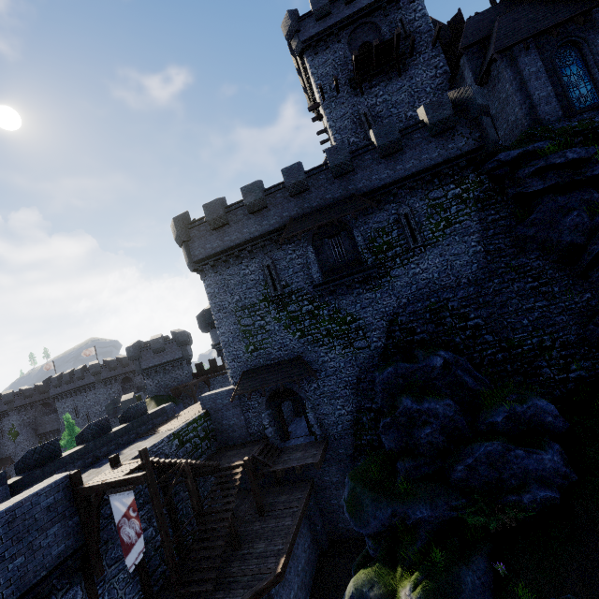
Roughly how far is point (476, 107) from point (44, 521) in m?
27.0

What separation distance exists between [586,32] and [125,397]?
48.1m

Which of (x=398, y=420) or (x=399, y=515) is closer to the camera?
(x=399, y=515)

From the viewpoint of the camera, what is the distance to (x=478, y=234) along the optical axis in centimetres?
1730

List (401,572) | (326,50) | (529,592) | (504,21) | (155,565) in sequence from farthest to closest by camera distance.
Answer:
(326,50), (504,21), (155,565), (401,572), (529,592)

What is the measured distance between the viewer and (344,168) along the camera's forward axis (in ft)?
60.6

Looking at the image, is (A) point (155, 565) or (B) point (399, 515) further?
(A) point (155, 565)

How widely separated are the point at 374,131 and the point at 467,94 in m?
5.26

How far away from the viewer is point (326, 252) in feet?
65.2

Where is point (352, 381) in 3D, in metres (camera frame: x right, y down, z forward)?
(3.37, 5.21, 19.06)

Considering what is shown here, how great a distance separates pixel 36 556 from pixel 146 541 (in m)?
5.28

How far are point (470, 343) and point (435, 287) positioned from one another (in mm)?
3661

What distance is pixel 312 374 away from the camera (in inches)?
742

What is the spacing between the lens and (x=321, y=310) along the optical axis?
1958 cm

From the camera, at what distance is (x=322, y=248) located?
65.5 feet

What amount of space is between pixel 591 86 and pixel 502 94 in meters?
4.08

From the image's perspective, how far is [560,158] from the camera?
48.7ft

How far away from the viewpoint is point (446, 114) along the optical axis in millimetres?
16875

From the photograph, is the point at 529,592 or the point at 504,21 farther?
the point at 504,21

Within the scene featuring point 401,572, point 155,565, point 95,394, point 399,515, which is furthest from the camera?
point 95,394

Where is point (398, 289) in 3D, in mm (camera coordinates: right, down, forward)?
(6063, -603, 18391)

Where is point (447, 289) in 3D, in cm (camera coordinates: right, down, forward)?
(870, -58, 1756)

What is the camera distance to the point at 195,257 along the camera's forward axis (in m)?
21.5
